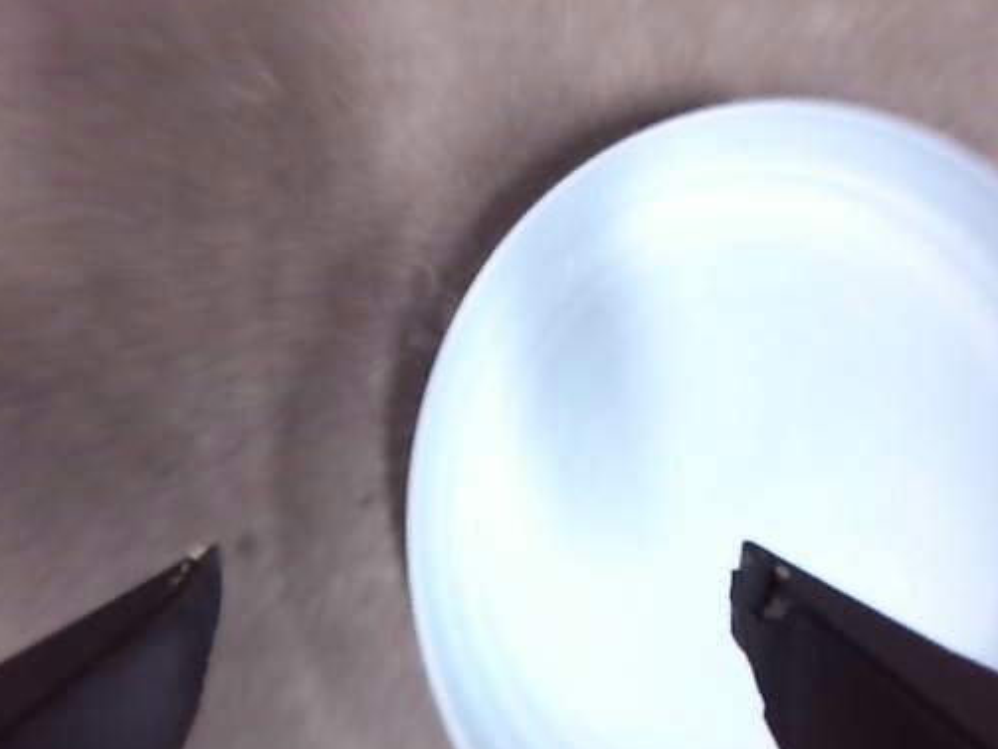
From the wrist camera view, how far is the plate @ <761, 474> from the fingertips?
0.125 m.
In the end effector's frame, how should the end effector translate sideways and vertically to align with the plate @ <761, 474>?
0.073 m right / 0.030 m down.
